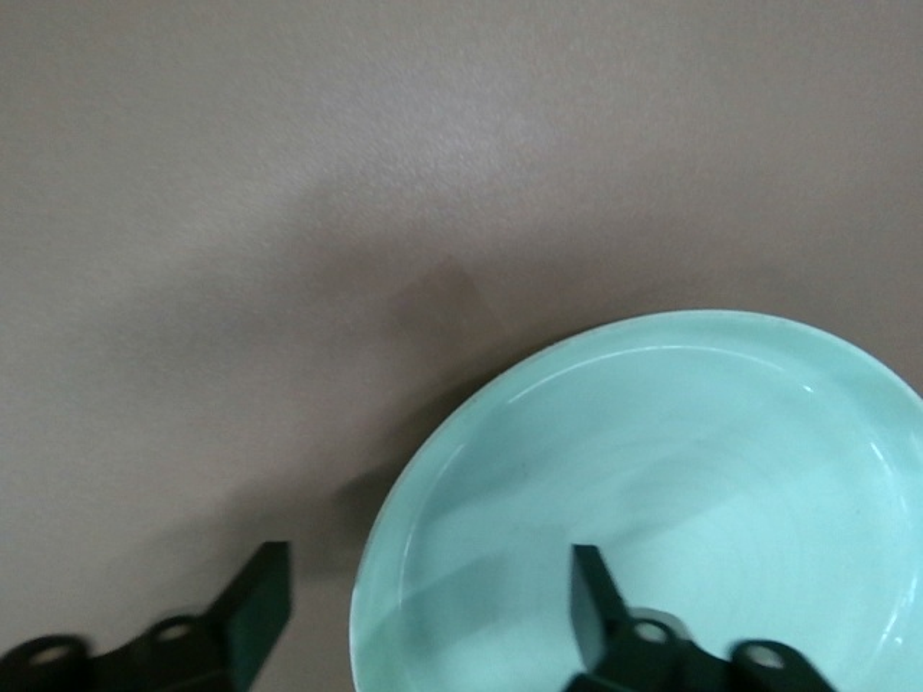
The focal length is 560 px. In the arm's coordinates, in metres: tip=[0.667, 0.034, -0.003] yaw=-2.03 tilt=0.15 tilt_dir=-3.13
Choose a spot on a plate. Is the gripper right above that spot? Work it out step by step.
Plate: at (736, 453)
Where the gripper would land: (430, 563)
Gap right in the picture ≈ 0.091 m
Gap up in the picture ≈ 0.030 m
Picture right, in the arm's axes = (cos(yaw), sin(yaw)) = (cos(-2.03), sin(-2.03)) = (-0.443, -0.896)
Picture up, in the arm's axes = (-sin(yaw), cos(yaw)) = (0.896, -0.443)
Move = gap right * picture right + gap up * picture up = 0.091 * (-0.443, -0.896) + 0.030 * (0.896, -0.443) = (-0.013, -0.095) m
Target = tip + move = (0.667, 0.034) + (-0.013, -0.095) = (0.654, -0.061) m
Length of the move = sqrt((-0.013)^2 + (-0.095)^2) = 0.096 m
Lined up (within 0.02 m)? 0.096 >= 0.02, so no
